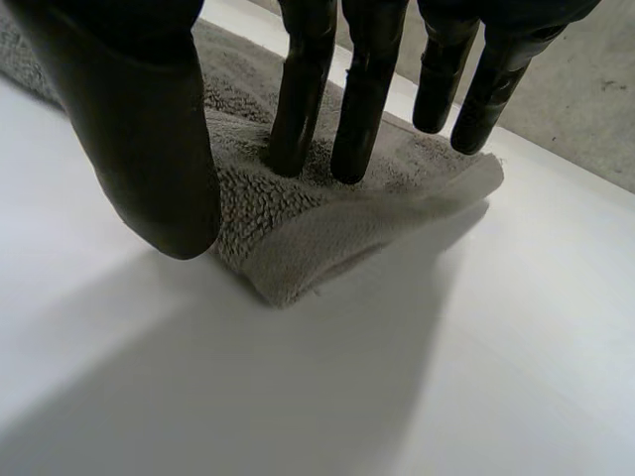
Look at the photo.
- Let me know the depth of the spot at (x=285, y=394). Roughly is fine. Use a full sentence.
- In camera coordinates, the spot at (x=285, y=394) has a depth of 17 cm.
- What depth would a depth sensor at the camera report for the spot at (x=592, y=274)? Roughly is fine. Use a full sentence.
- The z-distance from the camera to the spot at (x=592, y=274) is 32 cm.
- From the camera's point of view, which is nearer: the spot at (x=512, y=170) or the spot at (x=512, y=396)? Use a full sentence.
- Weighing the spot at (x=512, y=170) against the spot at (x=512, y=396) for camera distance, the nearer is the spot at (x=512, y=396).
- What is the depth value of the spot at (x=592, y=86)? Roughly is fine. Use a full sentence.
- The range from the camera to the spot at (x=592, y=86) is 53 cm.
- Estimate the real-world distance between the spot at (x=285, y=394) and the spot at (x=512, y=170). Roughly is fine. Use a full sentence.
- distance from the spot at (x=285, y=394) to the spot at (x=512, y=170) is roughly 39 cm
- depth from camera for the spot at (x=478, y=226)
Roughly is fine. Use a full sentence.
- The scene depth at the spot at (x=478, y=226) is 32 cm.
